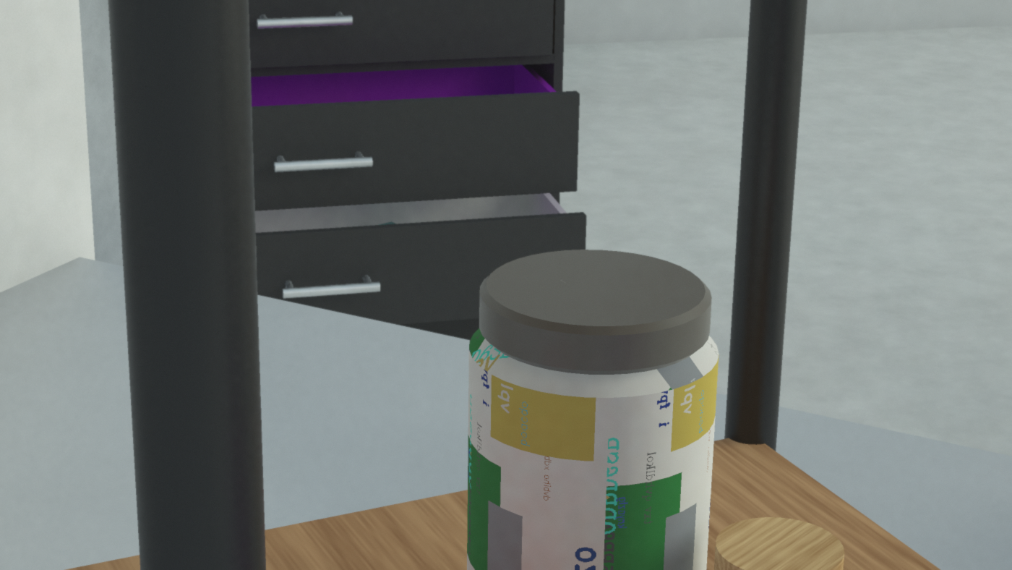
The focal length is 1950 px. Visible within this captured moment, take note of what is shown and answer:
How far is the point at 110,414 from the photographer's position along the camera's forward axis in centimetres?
82.9

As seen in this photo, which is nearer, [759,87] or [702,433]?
[702,433]

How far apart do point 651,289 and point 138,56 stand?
0.312 metres

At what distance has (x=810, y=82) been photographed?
12.750 feet

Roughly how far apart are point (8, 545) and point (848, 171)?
2731mm

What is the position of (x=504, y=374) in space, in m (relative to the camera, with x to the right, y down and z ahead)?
(0.000, 0.026, 0.569)

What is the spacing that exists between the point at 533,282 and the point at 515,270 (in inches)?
0.47

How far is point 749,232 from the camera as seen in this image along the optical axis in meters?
0.747

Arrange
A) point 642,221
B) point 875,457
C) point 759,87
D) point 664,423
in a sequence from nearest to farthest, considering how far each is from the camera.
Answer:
point 664,423
point 759,87
point 875,457
point 642,221

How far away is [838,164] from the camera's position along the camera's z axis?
11.019 ft

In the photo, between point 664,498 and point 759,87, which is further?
point 759,87

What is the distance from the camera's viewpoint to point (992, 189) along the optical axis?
323.5 cm

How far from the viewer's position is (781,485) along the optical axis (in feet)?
2.432

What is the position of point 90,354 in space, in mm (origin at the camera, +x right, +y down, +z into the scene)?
(-190, 32, 892)

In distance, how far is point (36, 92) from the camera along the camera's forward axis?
0.962 m

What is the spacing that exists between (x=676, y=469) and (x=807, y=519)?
156mm

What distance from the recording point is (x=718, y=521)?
28.05 inches
